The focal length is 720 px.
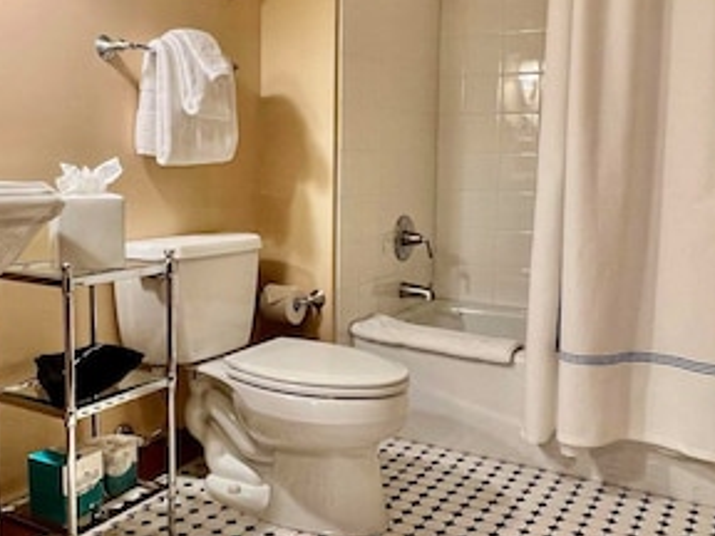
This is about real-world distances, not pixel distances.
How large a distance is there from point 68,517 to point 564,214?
1.36 m

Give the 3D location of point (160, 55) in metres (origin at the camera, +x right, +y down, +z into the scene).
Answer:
(-0.49, -0.53, 1.73)

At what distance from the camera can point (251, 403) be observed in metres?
1.67

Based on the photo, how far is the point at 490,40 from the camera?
8.82ft

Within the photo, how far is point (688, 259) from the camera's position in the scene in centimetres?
186

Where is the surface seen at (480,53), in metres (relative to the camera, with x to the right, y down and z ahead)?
(0.45, -0.80, 2.71)

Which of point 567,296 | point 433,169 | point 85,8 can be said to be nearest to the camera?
point 85,8

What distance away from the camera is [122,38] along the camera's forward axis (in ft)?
5.70

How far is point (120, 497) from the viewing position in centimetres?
164

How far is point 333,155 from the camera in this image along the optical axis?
7.03ft

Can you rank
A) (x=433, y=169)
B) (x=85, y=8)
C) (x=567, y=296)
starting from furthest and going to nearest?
(x=433, y=169) > (x=567, y=296) > (x=85, y=8)

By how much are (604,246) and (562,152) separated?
0.87 ft

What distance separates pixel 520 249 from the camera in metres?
2.72

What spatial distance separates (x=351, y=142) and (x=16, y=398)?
4.03 feet

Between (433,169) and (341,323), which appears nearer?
(341,323)

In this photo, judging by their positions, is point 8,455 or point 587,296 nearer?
point 8,455

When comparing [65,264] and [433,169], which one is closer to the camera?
[65,264]

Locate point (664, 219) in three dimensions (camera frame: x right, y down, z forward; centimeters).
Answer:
(77, -13, 189)

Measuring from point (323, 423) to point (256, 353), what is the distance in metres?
0.29

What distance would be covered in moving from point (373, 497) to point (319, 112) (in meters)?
1.10

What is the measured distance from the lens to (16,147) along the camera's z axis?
1.48m

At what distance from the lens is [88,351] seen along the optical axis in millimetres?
1487

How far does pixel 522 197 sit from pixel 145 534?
174 cm
